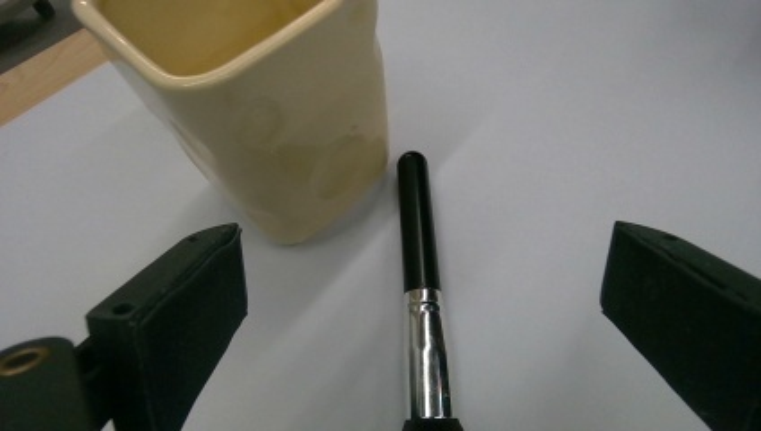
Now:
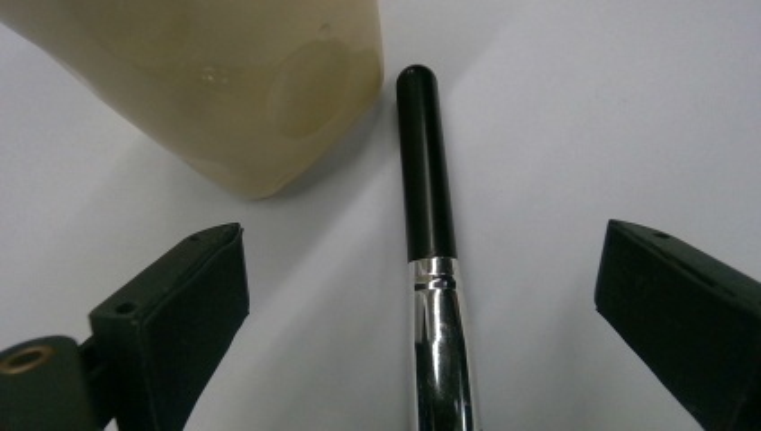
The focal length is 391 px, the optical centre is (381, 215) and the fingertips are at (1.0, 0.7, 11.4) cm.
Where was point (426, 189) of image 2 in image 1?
[418, 239]
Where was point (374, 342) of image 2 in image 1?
[376, 355]
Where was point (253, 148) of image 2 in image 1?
[296, 204]
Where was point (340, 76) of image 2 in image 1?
[359, 158]
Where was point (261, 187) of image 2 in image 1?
[293, 235]
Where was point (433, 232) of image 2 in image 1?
[424, 270]
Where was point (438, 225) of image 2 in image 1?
[428, 264]
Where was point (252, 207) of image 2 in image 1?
[283, 251]
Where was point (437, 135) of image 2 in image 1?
[427, 202]
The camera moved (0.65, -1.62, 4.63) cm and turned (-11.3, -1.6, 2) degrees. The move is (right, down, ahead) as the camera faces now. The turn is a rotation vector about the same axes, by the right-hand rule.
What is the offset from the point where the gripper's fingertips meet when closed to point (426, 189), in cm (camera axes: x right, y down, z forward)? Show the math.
Same point in image 1: (418, 239)
Lens distortion: small
Corrected for the turn = (418, 239) rotated by (11.3, 1.6, -2) degrees = (429, 160)
Disparity in y = 160 - 189 = -29 px
Pixels from centre = 160 - 215 = -55 px
Depth = (focal length × move down - pixels from centre × move ahead) / disparity = (391 × (-1.62) - (-55) × 4.63) / (-29) = (-633.42 - (-254.65)) / (-29) = -378.77 / (-29) = 13.1 cm
Right of the camera = (x - centre x) × depth / focal length = (426 - 381) × 13.1 / 391 = 1.5 cm
Down from the camera = (y - centre y) × depth / focal length = (189 - 215) × 13.1 / 391 = -0.9 cm
Offset = (right, down, depth) - fingertips = (1.5, -0.9, 13.1) - (1.0, 0.7, 11.4) = (0.5, -1.6, 1.7) cm
Would the fingertips close on that exact spot? no
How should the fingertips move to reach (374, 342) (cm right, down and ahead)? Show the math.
Same point in image 1: (376, 355)
Lens distortion: small
Corrected for the turn = (376, 355) rotated by (11.3, 1.6, -2) degrees = (390, 273)
Disparity in y = 273 - 342 = -69 px
Pixels from centre = 273 - 215 = 58 px
Depth = (focal length × move down - pixels from centre × move ahead) / disparity = (391 × (-1.62) - 58 × 4.63) / (-69) = (-633.42 - 268.54) / (-69) = -901.96 / (-69) = 13.1 cm
Right of the camera = (x - centre x) × depth / focal length = (374 - 381) × 13.1 / 391 = -0.2 cm
Down from the camera = (y - centre y) × depth / focal length = (342 - 215) × 13.1 / 391 = 4.3 cm
Offset = (right, down, depth) - fingertips = (-0.2, 4.3, 13.1) - (1.0, 0.7, 11.4) = (-1.2, 3.6, 1.7) cm
Would the fingertips close on that exact spot? no
